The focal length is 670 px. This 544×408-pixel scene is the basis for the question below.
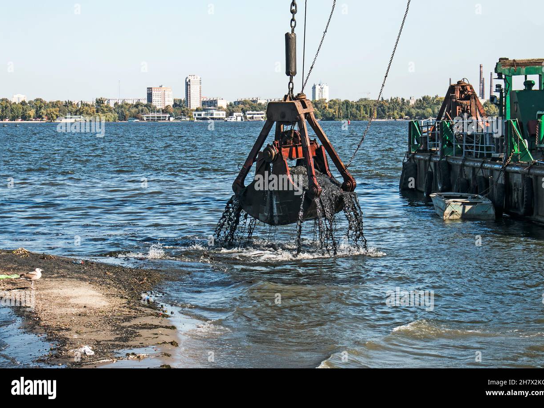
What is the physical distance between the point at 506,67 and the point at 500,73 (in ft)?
1.14

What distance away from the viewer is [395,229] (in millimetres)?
21478

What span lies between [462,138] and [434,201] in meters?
6.20

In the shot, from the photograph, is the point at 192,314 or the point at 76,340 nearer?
the point at 76,340

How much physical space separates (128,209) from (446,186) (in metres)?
13.6

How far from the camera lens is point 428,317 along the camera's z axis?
11.3m

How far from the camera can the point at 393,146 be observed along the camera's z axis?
78.5 meters

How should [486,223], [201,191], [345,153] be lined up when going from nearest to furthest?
[486,223] < [201,191] < [345,153]

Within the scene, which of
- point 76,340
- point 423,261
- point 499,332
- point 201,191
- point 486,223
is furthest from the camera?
point 201,191

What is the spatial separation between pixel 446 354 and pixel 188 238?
36.7 feet

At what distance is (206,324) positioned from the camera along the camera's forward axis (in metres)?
10.7

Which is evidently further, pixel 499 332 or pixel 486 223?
pixel 486 223

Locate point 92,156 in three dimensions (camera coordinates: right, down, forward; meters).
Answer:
(-17.02, -4.49, 63.07)

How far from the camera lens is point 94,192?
3185 centimetres

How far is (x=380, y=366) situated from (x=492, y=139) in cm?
1921

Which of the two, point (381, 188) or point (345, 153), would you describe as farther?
point (345, 153)

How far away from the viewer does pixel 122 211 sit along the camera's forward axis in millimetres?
25056

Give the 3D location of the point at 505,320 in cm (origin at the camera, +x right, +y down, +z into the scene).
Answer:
(390, 195, 1110)

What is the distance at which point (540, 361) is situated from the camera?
8.97m

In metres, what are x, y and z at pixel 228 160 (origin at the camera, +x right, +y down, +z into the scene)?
(-3.74, -3.80, 57.63)

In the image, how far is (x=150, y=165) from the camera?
51719 millimetres

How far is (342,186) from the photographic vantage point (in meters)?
15.2
